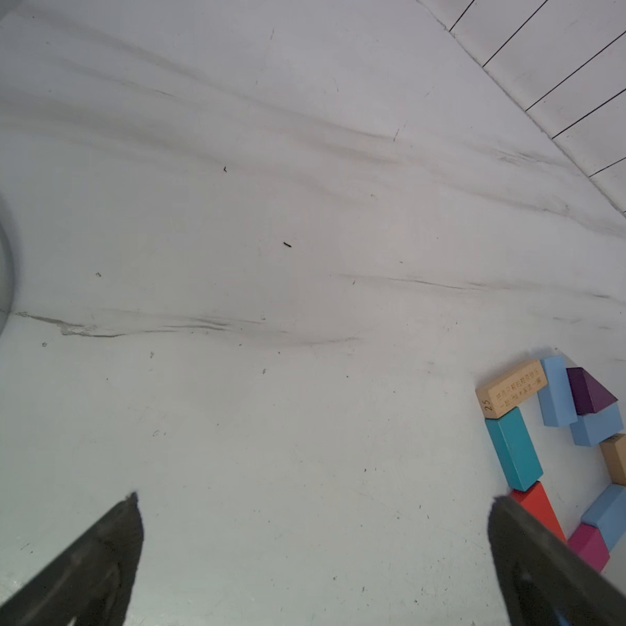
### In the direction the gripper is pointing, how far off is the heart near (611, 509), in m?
0.156 m.

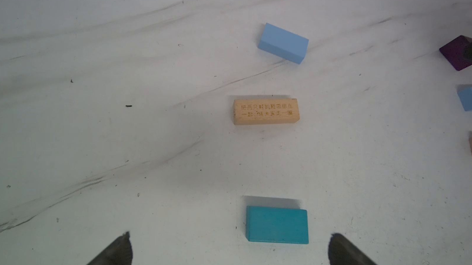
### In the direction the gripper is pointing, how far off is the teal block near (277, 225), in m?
0.070 m.

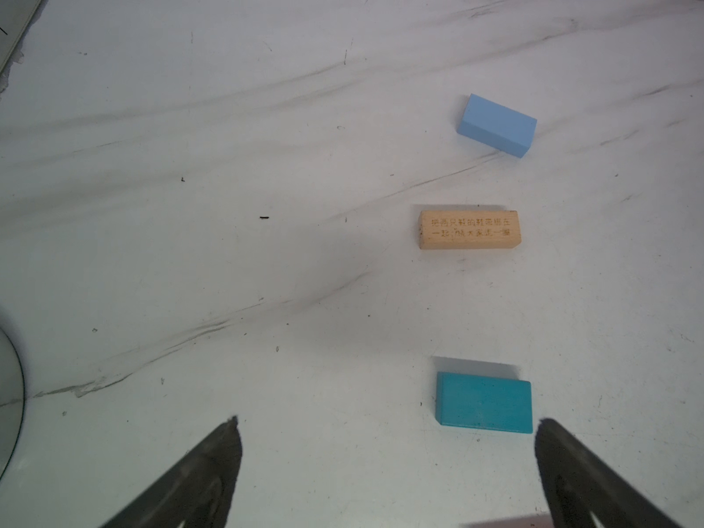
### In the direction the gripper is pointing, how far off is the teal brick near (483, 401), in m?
0.068 m.

